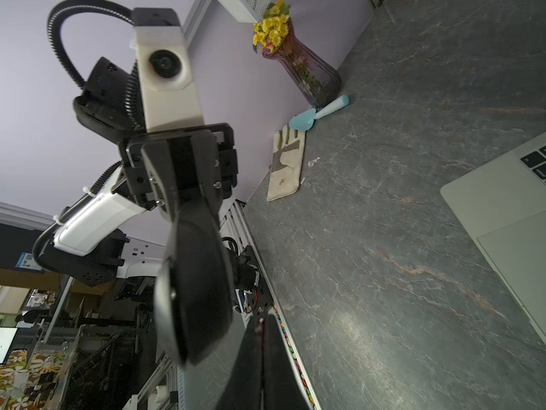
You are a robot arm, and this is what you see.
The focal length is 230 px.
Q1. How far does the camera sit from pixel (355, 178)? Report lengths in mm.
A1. 504 mm

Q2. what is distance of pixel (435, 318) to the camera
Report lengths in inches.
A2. 13.3 in

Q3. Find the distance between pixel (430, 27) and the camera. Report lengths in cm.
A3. 48.5 cm

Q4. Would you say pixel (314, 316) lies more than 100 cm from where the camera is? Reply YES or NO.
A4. NO

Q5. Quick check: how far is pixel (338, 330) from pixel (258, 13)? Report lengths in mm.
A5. 600 mm

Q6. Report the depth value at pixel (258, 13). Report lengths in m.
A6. 0.465 m

